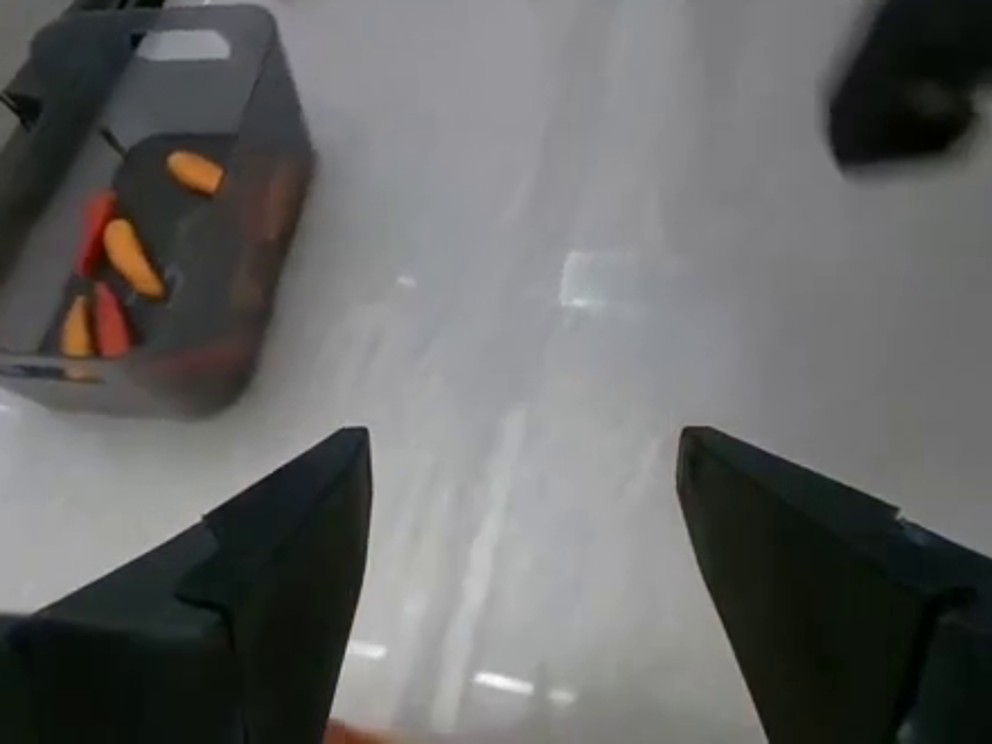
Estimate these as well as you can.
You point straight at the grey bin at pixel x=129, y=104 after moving 20.0 cm left and 4.3 cm up.
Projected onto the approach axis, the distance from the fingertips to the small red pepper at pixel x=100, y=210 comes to 30.4 cm.
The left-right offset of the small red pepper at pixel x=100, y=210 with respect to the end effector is 20.9 cm left.
